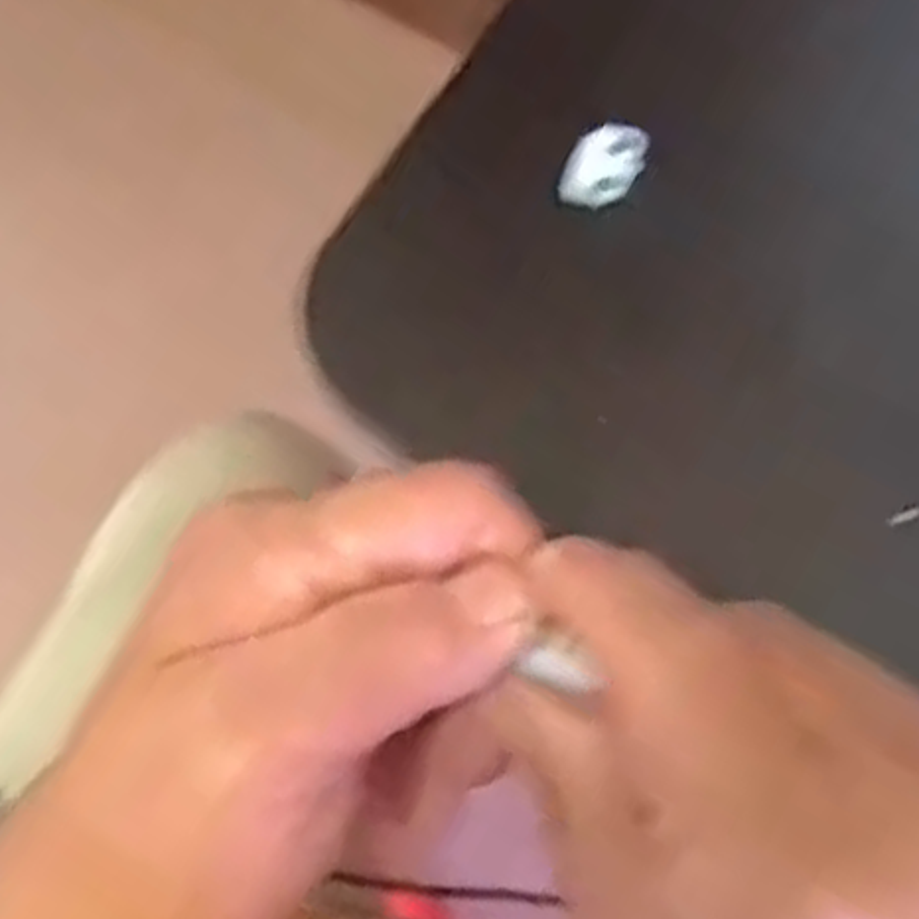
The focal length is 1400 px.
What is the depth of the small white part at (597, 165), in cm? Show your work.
Edge pixels: (564, 165), (645, 165)
Physical size ≈ 1.9 cm
Size in pixels = 645 − 564 = 81 px
Depth = focal length × physical size ÷ size in pixels = 1400 × 1.9 ÷ 81 = 32.8 cm
